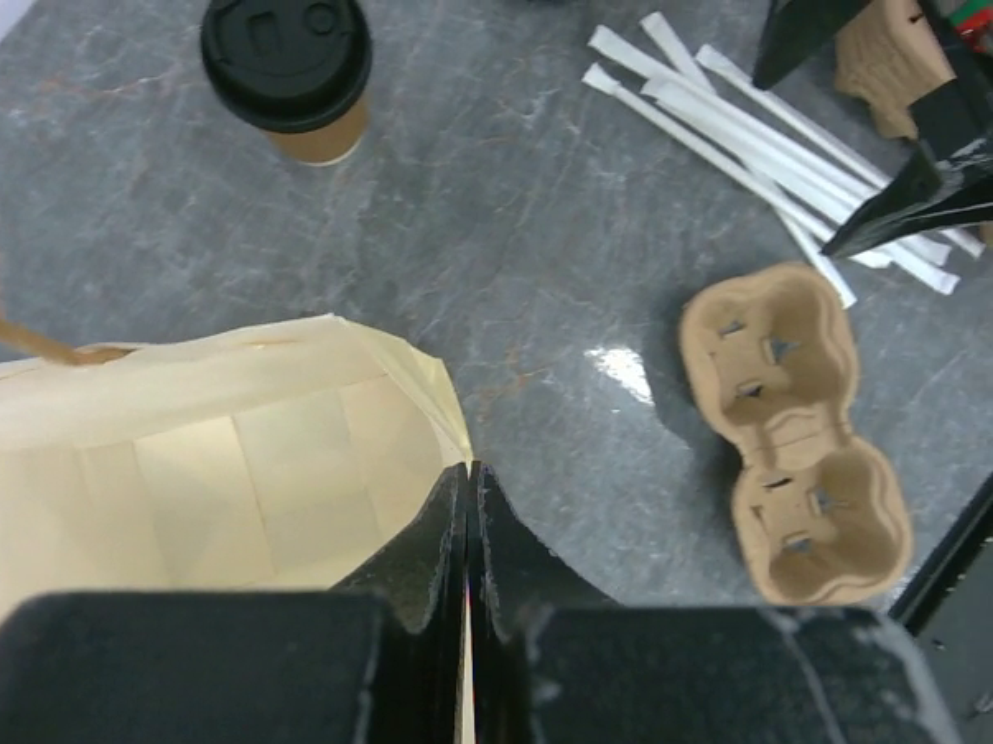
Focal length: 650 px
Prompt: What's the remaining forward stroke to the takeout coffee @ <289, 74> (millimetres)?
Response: Roughly 250 millimetres.

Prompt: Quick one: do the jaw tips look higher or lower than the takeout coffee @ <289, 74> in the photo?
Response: In the photo, the jaw tips appear lower than the takeout coffee @ <289, 74>.

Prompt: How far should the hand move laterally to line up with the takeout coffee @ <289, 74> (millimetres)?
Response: It's 92 millimetres to the left.

